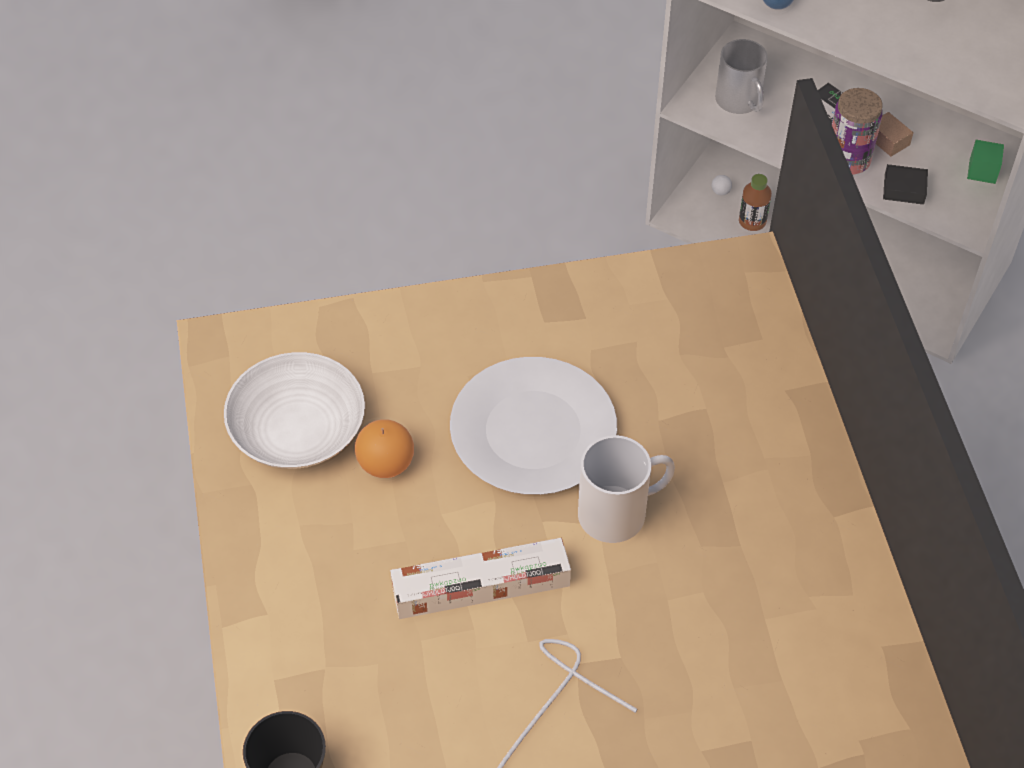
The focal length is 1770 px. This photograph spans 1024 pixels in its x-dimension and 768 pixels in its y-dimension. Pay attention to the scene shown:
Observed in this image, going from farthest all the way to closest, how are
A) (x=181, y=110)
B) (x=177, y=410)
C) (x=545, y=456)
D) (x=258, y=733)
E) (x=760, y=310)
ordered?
1. (x=181, y=110)
2. (x=177, y=410)
3. (x=760, y=310)
4. (x=545, y=456)
5. (x=258, y=733)

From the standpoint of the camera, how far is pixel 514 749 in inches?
76.28

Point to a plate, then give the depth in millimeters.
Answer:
(530, 423), 2191 millimeters

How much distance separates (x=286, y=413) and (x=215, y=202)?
1342 millimetres

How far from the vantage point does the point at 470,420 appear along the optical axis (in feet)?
7.169

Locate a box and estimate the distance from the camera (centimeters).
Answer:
(480, 578), 202.2 centimeters

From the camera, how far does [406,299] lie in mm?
2310

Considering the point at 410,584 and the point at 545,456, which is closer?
the point at 410,584

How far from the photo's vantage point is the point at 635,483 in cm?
211.0

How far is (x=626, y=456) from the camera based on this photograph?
208.0 cm

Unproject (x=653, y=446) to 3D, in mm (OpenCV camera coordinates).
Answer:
(174, 77, 2176)

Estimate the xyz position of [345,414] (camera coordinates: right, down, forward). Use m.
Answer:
(-0.205, 0.038, 2.186)

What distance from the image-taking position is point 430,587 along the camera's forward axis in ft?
6.610

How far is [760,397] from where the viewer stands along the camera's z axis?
222.0 centimetres

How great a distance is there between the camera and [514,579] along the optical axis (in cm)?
202.1

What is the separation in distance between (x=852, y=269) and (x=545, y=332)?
1.371ft

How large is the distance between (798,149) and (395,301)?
0.550 meters

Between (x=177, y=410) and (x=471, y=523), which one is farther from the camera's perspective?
(x=177, y=410)

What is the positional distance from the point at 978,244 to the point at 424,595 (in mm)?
1404
